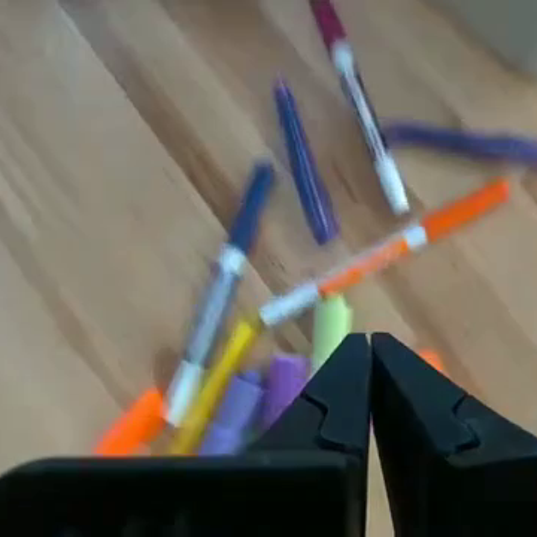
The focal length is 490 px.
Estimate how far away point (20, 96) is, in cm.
26.3
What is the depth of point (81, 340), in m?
0.245
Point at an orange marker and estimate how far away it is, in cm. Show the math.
Position in the image: (445, 221)
Edges: (262, 319), (507, 186)
Apparent span = sqrt((507 - 262)**2 + (319 - 186)**2) = 279 px
True span ~ 13.6 cm
Distance = focal length * true span / apparent span = 490 * 13.6 / 279 = 23.9 cm
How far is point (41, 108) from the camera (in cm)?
26.1
